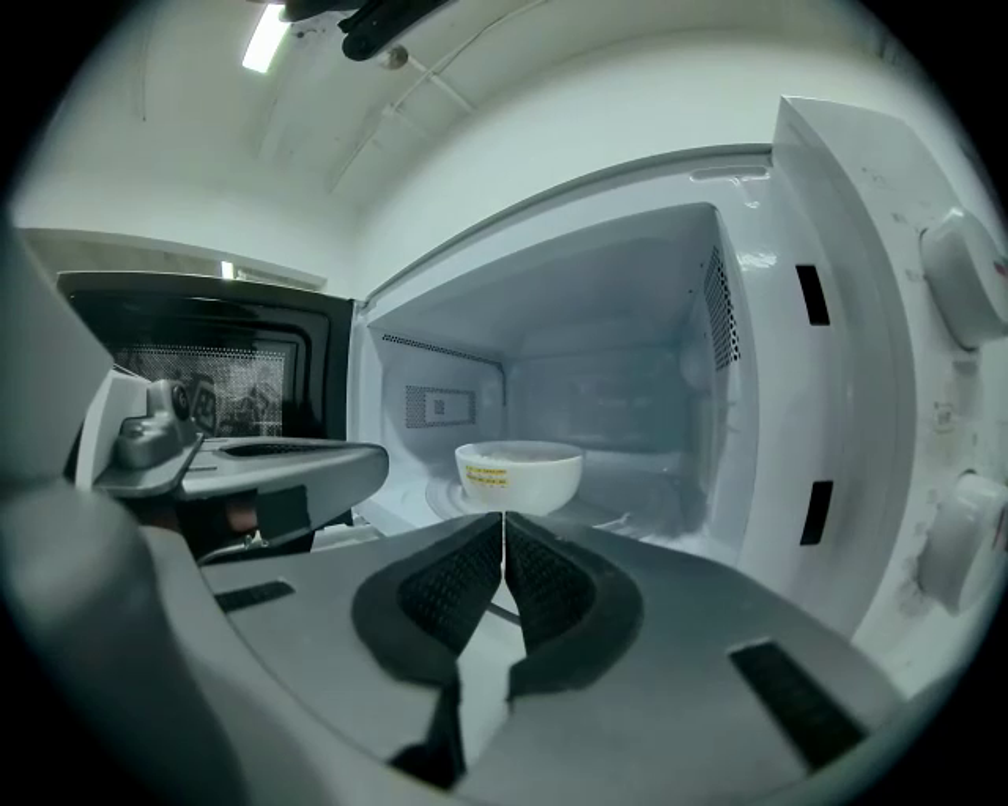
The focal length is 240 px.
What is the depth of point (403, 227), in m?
1.318
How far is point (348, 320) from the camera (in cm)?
21.1
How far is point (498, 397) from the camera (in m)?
0.417
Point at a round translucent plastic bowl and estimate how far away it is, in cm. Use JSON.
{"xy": [520, 477], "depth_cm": 13.2}
